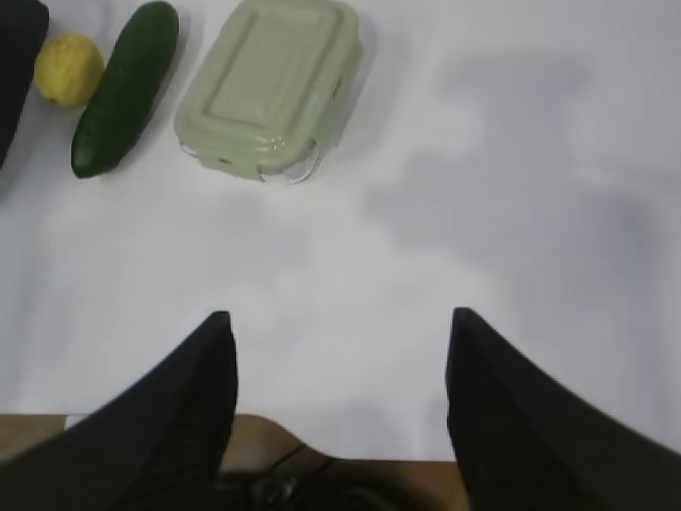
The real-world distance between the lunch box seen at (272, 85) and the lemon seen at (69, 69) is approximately 0.194 m.
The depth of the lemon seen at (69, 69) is 0.429 m.
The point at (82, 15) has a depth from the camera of 0.510 m.
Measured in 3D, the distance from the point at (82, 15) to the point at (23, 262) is 0.254 m.
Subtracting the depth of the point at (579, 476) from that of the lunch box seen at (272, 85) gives 0.292 m.
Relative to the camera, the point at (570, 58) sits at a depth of 0.387 m.
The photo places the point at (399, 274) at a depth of 0.348 m.
